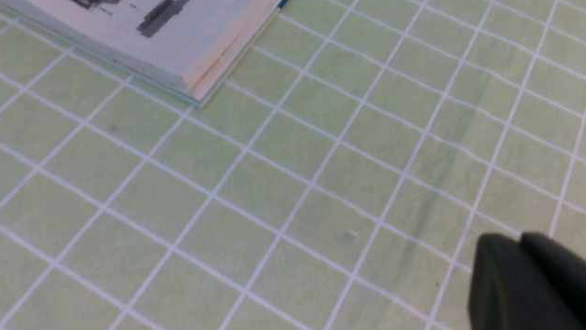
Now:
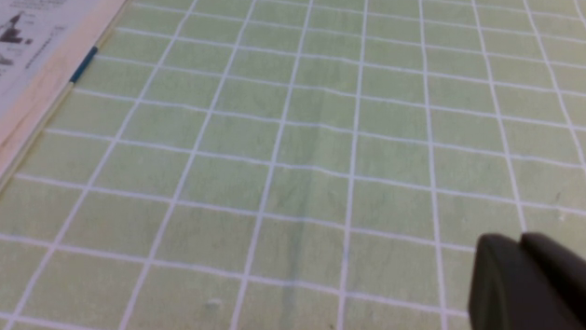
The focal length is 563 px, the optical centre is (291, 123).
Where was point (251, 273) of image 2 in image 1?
[385, 220]
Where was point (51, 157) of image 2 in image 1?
[254, 72]
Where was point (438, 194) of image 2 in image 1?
[563, 205]
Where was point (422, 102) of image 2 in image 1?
[581, 112]
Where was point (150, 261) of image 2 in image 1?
[312, 185]
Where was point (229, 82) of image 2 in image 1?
[408, 42]
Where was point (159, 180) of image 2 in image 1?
[331, 119]
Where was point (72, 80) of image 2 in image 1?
[279, 6]
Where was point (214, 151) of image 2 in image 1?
[380, 106]
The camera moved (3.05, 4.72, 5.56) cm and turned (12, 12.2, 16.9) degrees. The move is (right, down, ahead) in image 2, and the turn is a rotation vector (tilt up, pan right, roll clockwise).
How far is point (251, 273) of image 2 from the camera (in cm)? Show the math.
Match in image 1: (385, 220)
Lens distortion: small
Without the rotation = (385, 220) rotated by (-12, -12.2, -16.9) degrees = (310, 328)
Parallax in x = 310 - 251 = 59 px
Pixels from centre = 310 - 291 = 19 px
Depth = (focal length · move right - pixels from centre · move ahead) / parallax = (563 · 3.05 - 19 · 5.56) / 59 = (1717.15 - 105.64) / 59 = 1611.51 / 59 = 27.3 cm
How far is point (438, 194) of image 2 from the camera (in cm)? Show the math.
Match in image 1: (563, 205)
Lens distortion: small
Without the rotation = (563, 205) rotated by (-12, -12.2, -16.9) degrees = (463, 254)
Parallax in y = 254 - 194 = 60 px
Pixels from centre = 254 - 123 = 131 px
Depth = (focal length · move down - pixels from centre · move ahead) / parallax = (563 · 4.72 - 131 · 5.56) / 60 = (2657.36 - 728.36) / 60 = 1929 / 60 = 32.1 cm
